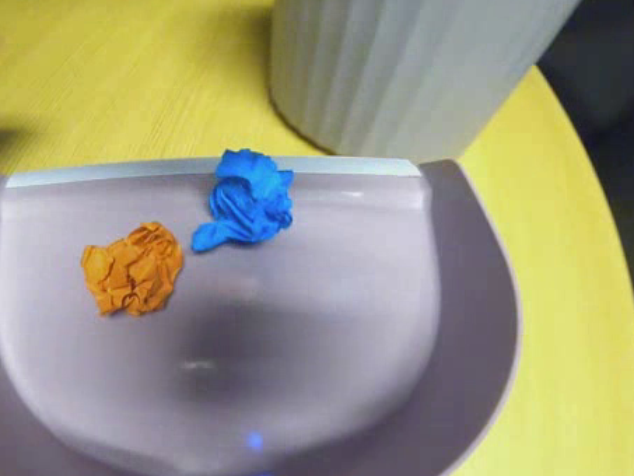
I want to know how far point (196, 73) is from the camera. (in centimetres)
37.7 centimetres.
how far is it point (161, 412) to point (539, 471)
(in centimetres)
24.2 centimetres.
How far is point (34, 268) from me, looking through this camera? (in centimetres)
16.4 centimetres.
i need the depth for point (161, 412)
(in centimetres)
14.7 centimetres.
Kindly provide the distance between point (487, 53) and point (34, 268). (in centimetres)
24.9 centimetres.
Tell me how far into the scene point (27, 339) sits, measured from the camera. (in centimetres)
14.9 centimetres.
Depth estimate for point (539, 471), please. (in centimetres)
22.9 centimetres.
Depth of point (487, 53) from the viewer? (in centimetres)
20.6 centimetres.
